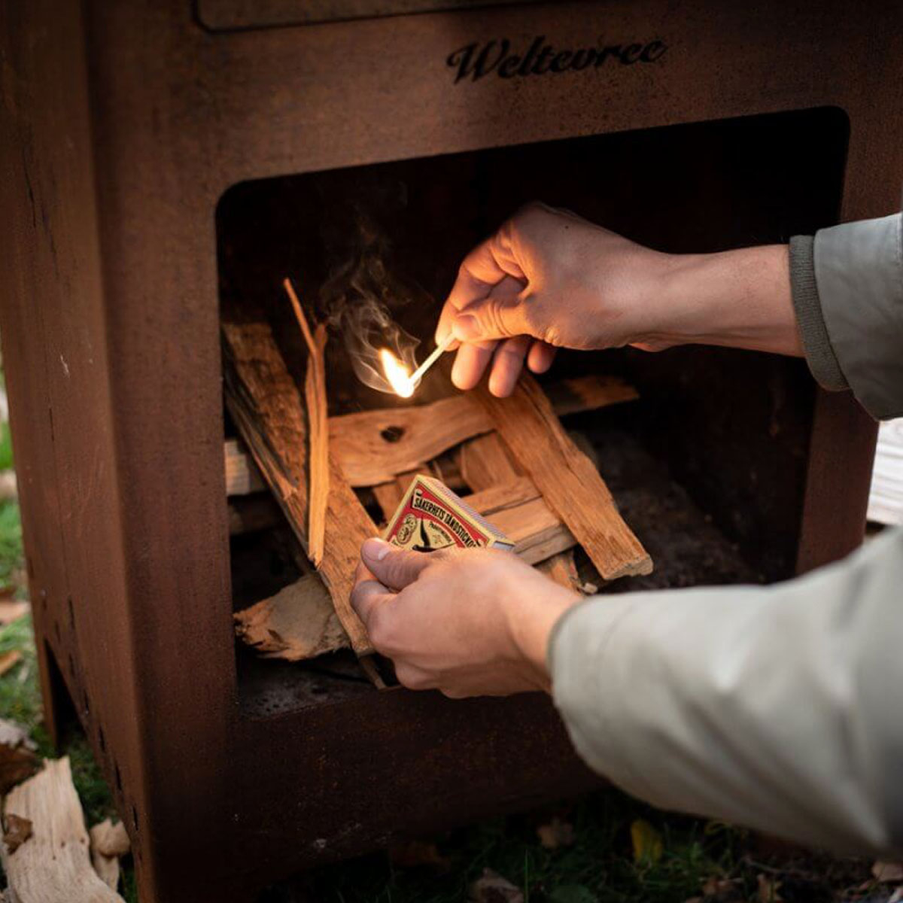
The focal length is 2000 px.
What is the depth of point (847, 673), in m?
0.848
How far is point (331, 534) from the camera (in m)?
1.209
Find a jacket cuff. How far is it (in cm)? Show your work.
Position in the image: (812, 316)
Edge pixels: (794, 236), (831, 390)
Apparent span = sqrt((831 - 794)^2 + (390 - 236)^2) = 158 px
True span: about 8.9 cm
Distance from the camera = focal length * true span / apparent span = 2000 * 8.9 / 158 = 112.7 cm
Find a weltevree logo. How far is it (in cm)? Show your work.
Position in the image: (543, 58)
Edge pixels: (446, 62), (667, 49)
Apparent span = sqrt((667 - 446)^2 + (62 - 49)^2) = 221 px
True span: about 11.5 cm
Distance from the camera = focal length * true span / apparent span = 2000 * 11.5 / 221 = 104.1 cm
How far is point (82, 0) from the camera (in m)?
0.952
